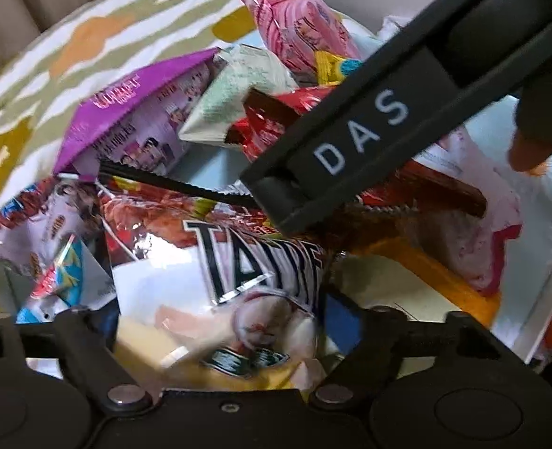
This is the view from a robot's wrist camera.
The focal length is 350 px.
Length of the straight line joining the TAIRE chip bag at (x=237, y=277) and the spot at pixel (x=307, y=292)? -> 0.027 m
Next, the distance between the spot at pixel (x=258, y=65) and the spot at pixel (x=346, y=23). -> 0.554 m
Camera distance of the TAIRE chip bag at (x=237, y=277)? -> 0.107 m
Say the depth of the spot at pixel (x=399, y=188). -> 0.140 m
